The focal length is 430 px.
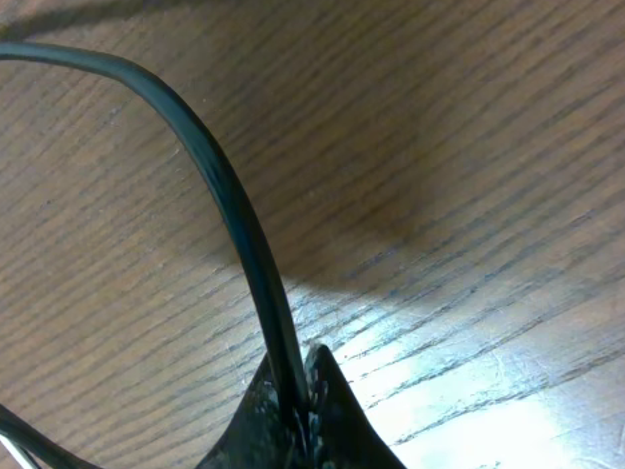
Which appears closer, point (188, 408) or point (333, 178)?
point (333, 178)

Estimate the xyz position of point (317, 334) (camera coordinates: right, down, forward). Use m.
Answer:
(0.001, 0.029, 0.126)

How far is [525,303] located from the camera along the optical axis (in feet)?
0.380

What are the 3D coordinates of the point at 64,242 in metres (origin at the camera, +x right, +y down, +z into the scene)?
(-0.077, 0.002, 0.130)

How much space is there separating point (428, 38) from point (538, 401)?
10.0 cm

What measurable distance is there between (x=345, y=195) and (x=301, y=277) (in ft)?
0.086

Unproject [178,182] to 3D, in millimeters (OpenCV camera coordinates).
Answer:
(-38, -15, 122)

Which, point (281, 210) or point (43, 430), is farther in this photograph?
point (43, 430)

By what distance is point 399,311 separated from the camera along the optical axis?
121 millimetres

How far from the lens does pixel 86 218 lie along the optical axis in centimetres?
12.8

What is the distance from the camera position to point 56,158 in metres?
0.125

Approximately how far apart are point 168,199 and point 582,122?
0.355 feet

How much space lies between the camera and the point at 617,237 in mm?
110

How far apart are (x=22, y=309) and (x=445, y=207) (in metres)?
0.136

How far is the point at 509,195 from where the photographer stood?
0.364 feet

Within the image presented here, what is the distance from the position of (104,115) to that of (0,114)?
0.115 feet

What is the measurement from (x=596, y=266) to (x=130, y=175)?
127mm

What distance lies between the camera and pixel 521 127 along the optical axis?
0.107 m

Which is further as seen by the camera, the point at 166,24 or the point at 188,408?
the point at 188,408

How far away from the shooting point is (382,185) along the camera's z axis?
11.5 centimetres

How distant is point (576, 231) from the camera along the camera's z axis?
0.111 m
